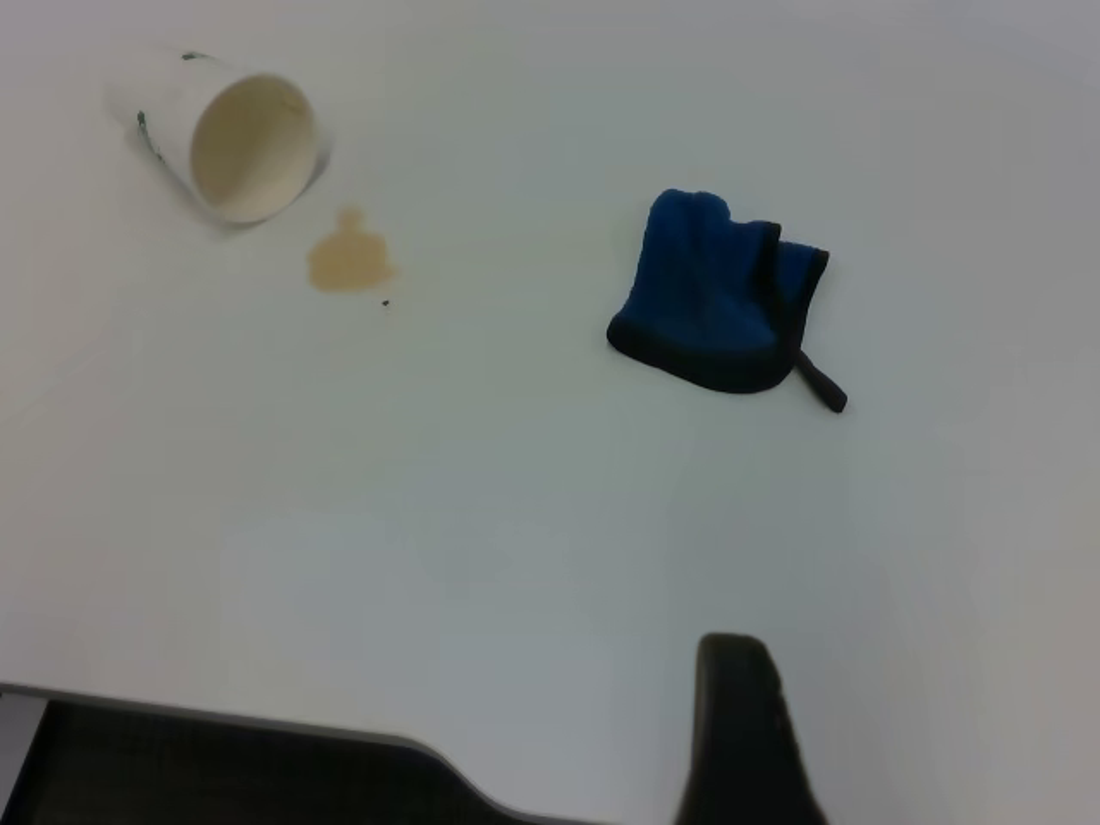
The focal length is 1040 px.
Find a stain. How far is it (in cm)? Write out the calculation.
Pixel: (349, 262)
Edge pixels: (310, 264), (381, 239)
Size in pixels = sqrt((381 - 310)^2 + (264 - 239)^2) = 75 px
Actual size: about 4.5 cm
Depth = focal length * actual size / size in pixels = 1040 * 4.5 / 75 = 62.4 cm
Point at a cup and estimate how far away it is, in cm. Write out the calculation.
Pixel: (234, 133)
Edge pixels: (155, 48), (297, 195)
Size in pixels = sqrt((297 - 155)^2 + (195 - 48)^2) = 204 px
Actual size: about 12.9 cm
Depth = focal length * actual size / size in pixels = 1040 * 12.9 / 204 = 65.8 cm
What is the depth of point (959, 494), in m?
0.526
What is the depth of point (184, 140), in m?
0.590
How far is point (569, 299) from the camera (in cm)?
59.9
